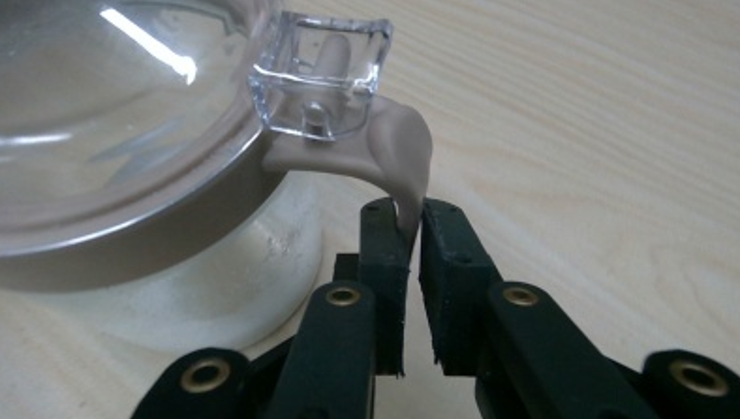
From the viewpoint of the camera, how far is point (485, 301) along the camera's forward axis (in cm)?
7.3

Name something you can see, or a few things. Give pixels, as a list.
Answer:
- clear lid (107, 94)

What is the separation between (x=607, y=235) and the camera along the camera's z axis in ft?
0.542

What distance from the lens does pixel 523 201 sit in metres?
0.171

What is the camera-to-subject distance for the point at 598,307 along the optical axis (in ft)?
0.494

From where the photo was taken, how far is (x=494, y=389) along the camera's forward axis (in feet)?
0.225

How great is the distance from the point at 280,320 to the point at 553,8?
0.229m

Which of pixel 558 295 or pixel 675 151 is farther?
pixel 675 151

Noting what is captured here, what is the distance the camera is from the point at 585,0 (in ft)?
0.789

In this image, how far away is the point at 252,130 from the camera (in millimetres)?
74

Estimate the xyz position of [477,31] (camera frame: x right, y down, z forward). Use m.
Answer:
(0.059, -0.098, 0.223)

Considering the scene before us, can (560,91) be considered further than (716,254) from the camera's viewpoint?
Yes

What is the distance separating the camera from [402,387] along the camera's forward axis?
0.441 ft

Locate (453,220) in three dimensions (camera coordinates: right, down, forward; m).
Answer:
(0.019, 0.003, 0.092)

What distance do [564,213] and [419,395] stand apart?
0.311ft

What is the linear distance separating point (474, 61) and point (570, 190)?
84mm

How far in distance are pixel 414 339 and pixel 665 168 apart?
5.57 inches

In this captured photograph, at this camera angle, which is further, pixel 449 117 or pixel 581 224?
pixel 449 117
